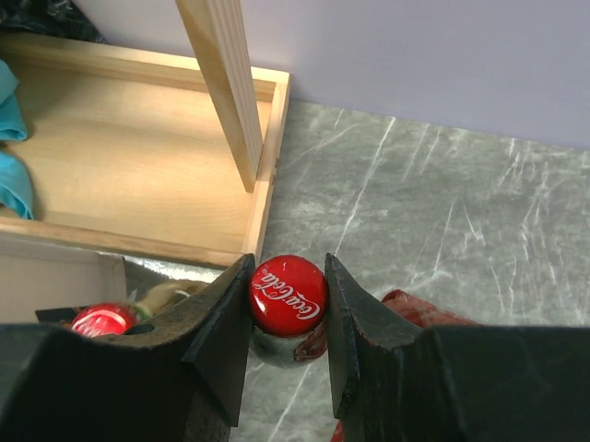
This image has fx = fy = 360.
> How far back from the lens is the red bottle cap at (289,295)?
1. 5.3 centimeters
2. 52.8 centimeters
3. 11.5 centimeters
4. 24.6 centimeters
3
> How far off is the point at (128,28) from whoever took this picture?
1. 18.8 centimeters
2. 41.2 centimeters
2
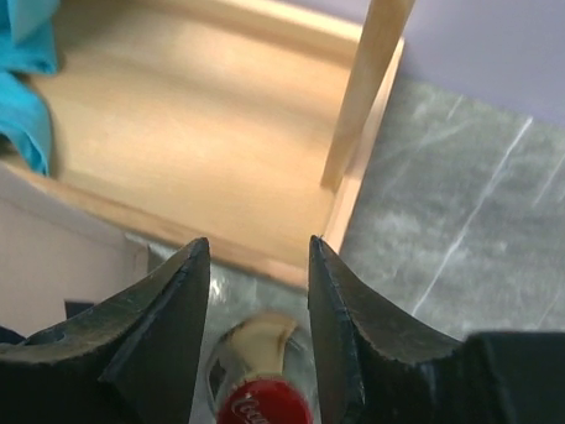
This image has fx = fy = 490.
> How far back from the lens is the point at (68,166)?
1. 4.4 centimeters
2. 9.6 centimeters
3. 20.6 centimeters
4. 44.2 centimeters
4
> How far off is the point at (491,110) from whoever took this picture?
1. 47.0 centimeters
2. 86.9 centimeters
1
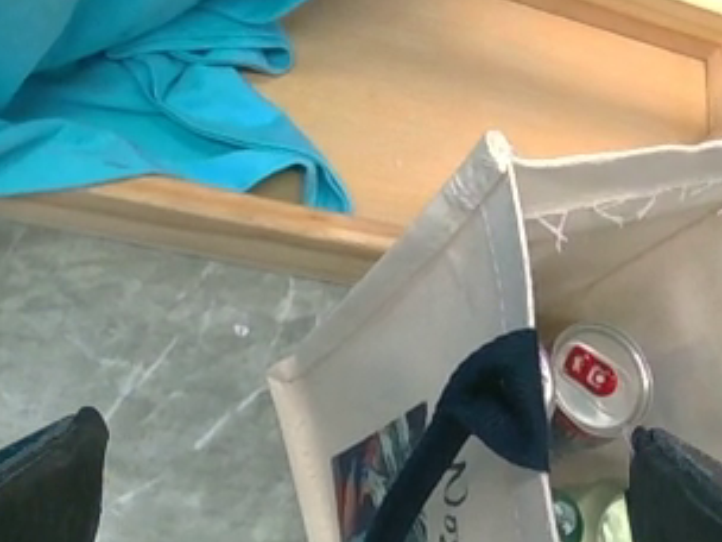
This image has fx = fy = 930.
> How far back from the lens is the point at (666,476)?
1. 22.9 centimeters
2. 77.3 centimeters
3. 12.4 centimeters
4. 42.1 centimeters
3
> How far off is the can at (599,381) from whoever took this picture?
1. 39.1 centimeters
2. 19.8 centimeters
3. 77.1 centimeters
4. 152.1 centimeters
1
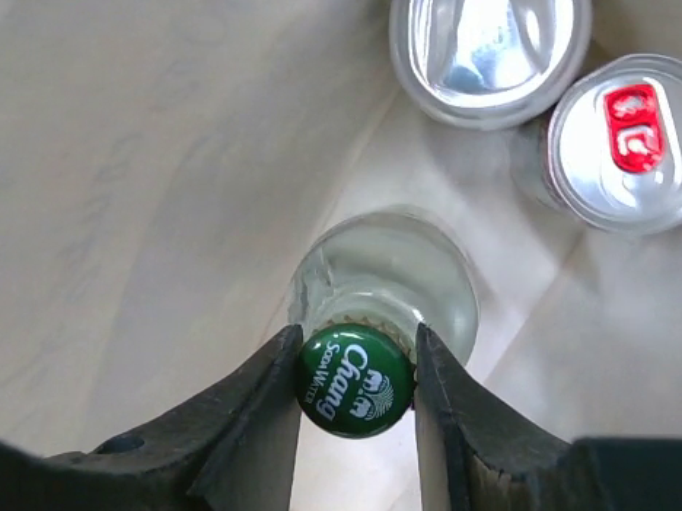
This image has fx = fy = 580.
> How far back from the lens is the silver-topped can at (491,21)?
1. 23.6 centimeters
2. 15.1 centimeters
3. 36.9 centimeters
2
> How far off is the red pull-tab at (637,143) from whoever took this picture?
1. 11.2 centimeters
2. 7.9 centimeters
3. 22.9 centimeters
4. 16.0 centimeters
4
